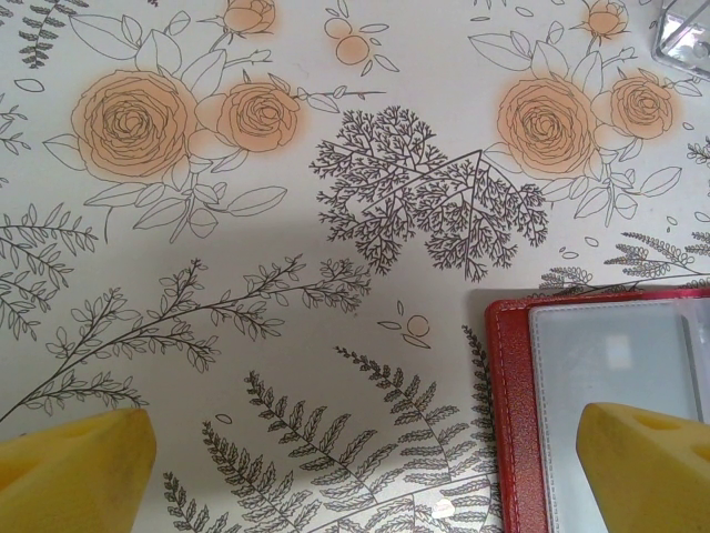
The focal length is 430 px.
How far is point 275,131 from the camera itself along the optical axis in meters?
0.149

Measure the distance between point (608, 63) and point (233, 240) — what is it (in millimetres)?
160

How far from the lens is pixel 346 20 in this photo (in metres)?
0.159

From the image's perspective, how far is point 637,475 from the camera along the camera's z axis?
0.248ft

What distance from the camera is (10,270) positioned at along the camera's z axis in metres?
0.133

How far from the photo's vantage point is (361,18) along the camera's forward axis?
6.30 inches

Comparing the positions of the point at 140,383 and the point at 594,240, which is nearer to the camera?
the point at 140,383

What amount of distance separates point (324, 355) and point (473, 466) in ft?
0.197

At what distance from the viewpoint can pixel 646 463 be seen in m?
0.073

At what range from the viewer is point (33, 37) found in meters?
0.145

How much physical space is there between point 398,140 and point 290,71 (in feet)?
0.151

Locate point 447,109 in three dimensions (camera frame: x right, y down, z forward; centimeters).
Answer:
(3.3, -5.8, 15.8)

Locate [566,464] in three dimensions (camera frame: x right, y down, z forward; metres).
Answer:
(0.067, 0.064, 0.139)

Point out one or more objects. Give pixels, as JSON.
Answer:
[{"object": "clear tray", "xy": [688, 33]}]

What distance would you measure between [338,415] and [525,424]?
0.196ft

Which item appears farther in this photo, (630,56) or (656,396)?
(630,56)

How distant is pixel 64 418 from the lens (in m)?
0.128
